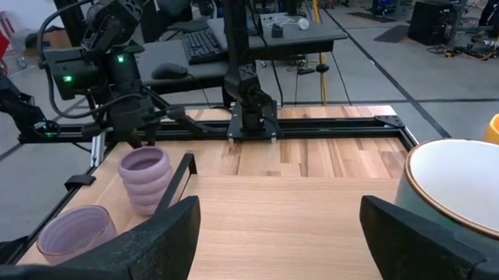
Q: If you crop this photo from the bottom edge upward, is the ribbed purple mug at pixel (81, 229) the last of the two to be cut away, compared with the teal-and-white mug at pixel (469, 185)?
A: no
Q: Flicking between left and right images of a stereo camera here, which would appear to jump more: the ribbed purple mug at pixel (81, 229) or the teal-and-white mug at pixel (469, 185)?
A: the teal-and-white mug
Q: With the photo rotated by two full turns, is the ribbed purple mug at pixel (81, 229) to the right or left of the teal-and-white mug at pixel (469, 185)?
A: left
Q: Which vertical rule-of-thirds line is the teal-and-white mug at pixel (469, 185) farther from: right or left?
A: left
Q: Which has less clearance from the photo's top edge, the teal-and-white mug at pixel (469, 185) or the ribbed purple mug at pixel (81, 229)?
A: the teal-and-white mug
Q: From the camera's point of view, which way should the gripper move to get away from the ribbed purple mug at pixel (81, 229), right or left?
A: right
